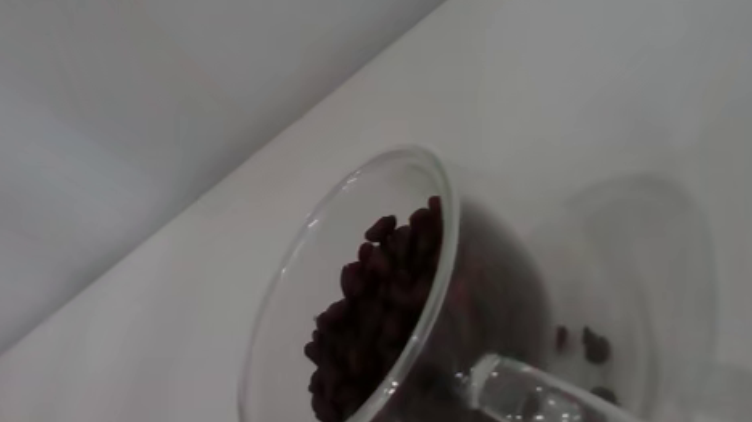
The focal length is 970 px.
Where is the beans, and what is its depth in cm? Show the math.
Pixel: (378, 308)
Edge pixels: (315, 416), (433, 196)
Size in the image = sqrt((433 - 315)**2 + (416 - 196)**2) = 250 px
Actual size ~ 6.6 cm
Depth = focal length * actual size / size in the image = 970 * 6.6 / 250 = 25.6 cm
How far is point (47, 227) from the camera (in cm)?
67.1
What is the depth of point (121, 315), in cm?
63.3
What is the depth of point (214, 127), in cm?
57.8
